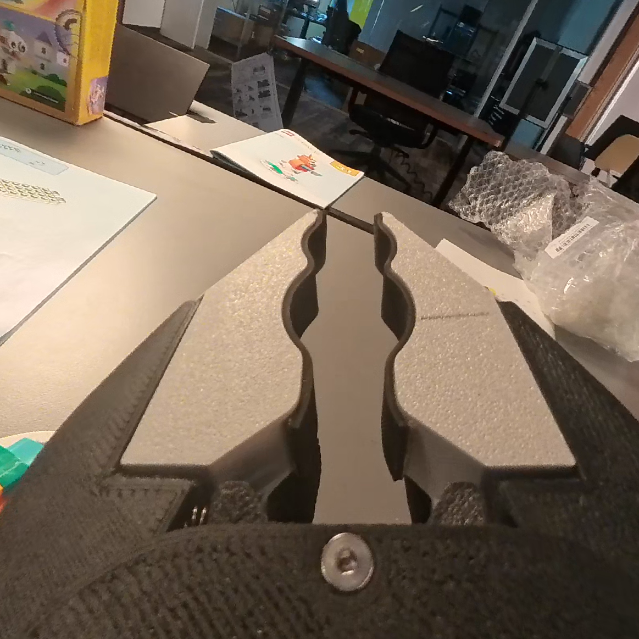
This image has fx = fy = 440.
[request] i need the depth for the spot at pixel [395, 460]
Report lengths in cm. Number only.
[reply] 19.7
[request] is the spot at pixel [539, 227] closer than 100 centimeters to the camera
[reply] yes
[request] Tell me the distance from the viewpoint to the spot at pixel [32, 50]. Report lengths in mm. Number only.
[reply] 339
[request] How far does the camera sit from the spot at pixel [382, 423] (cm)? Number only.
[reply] 21.3
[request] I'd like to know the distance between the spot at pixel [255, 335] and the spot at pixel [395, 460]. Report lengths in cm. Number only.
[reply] 12.9
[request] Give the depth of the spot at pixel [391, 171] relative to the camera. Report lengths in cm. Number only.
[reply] 287.4
